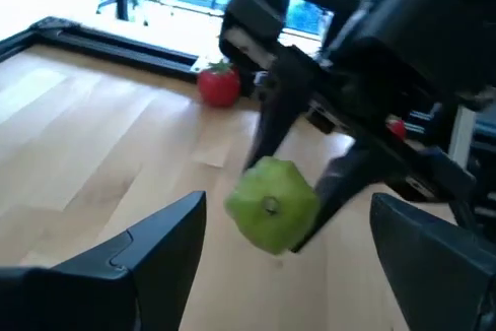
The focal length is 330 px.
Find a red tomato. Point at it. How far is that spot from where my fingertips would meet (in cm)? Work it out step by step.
Where the fingertips would meet: pixel (288, 209), depth ≈ 11.0 cm
Red tomato: pixel (218, 78), depth ≈ 50.8 cm
Forward = object depth - fingertip depth = 50.8 - 11.0 = 39.8 cm
Right of the fingertips ≈ -7.1 cm
Down from the fingertips ≈ -13.1 cm
Distance = √(forward² + right² + down²) = √(39.8² + (-7.1)² + (-13.1)²) = 42.5 cm
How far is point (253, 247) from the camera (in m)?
0.35
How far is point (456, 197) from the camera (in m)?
0.19
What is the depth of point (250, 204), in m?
0.16
